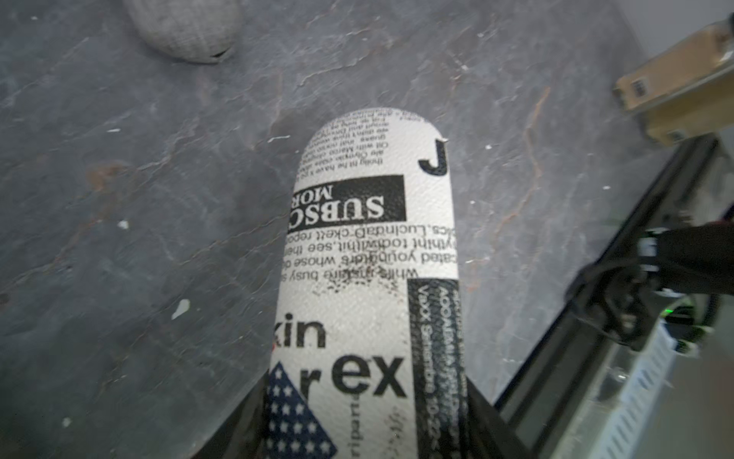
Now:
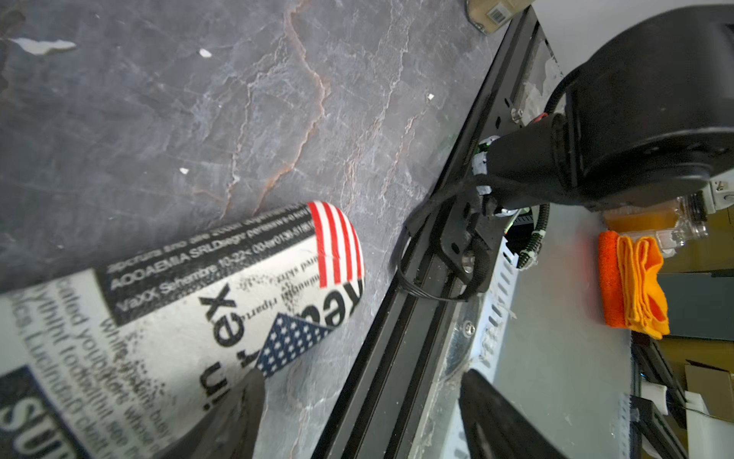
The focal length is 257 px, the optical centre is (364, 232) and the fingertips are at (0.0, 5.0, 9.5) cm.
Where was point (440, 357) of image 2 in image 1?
[592, 382]
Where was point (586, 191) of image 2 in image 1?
out of view
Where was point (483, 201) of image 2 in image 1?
[646, 276]
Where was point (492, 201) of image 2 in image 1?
[656, 279]
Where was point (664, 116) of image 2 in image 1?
out of view
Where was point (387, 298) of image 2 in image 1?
[559, 318]
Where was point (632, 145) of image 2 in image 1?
out of view
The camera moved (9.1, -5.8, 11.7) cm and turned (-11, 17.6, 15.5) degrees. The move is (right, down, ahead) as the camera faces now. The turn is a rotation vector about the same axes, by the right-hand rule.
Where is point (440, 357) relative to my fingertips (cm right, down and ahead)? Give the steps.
Match in image 1: (592, 382)
Lens distortion: small
Without the rotation = (592, 382) rotated by (11, -17.6, -15.5) degrees = (487, 261)
Shift in y = 261 - 357 = -96 px
Pixels from centre = 261 - 232 = 29 px
Depth = (focal length · move down - pixels from centre · move ahead) / shift = (257 · (-5.8) - 29 · 11.7) / (-96) = (-1490.6 - 339.3) / (-96) = -1829.9 / (-96) = 19.1 cm
Right of the camera ≈ 5.6 cm
Down from the camera ≈ 8.7 cm
Offset = (right, down, depth) - fingertips = (5.6, 8.7, 19.1) - (0.0, 5.0, 9.5) = (5.6, 3.7, 9.6) cm
Is that point where the fingertips would close? no
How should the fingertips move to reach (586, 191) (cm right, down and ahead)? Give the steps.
Match in image 1: out of view, so can't triangulate
Estimated depth ≈ 16.8 cm
Right of the camera ≈ 14.6 cm
Down from the camera ≈ -2.5 cm
Offset = (right, down, depth) - fingertips = (14.6, -2.5, 16.8) - (0.0, 5.0, 9.5) = (14.6, -7.5, 7.3) cm
Is that point where the fingertips would close? no
